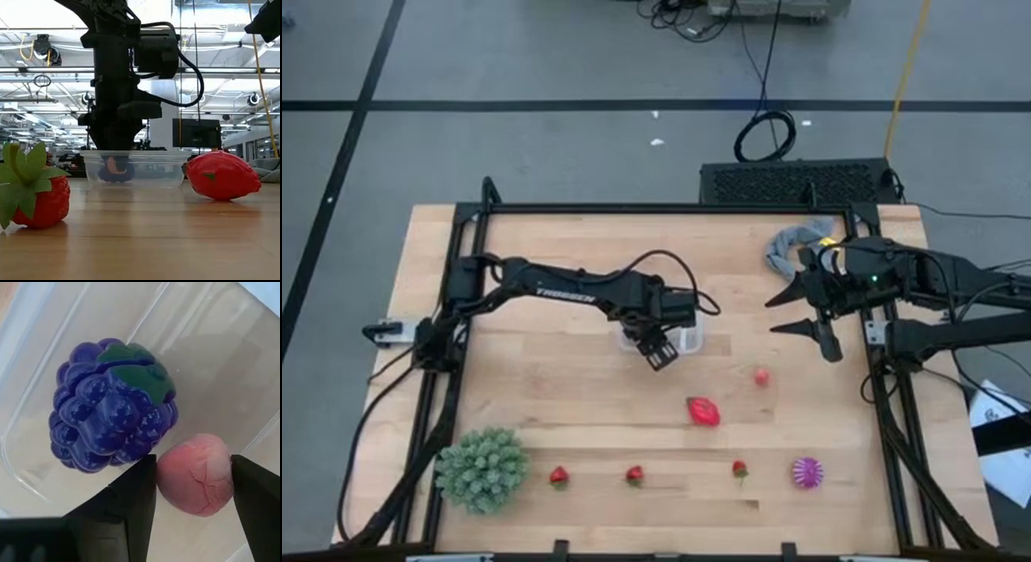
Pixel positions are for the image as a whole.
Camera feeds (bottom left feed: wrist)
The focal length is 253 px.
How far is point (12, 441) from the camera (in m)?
0.141
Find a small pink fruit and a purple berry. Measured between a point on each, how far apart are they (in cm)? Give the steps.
Small pink fruit: pixel (196, 473), depth: about 9.0 cm
Purple berry: pixel (110, 405), depth: about 8.5 cm
Offset in the image plane: about 3.8 cm
Depth offset = 9.0 - 8.5 = 0.5 cm
Total distance = sqrt(offset in the image plane^2 + depth offset^2) = sqrt(3.8^2 + 0.5^2) = 3.8 cm
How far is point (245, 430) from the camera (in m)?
0.130
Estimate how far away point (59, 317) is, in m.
0.123
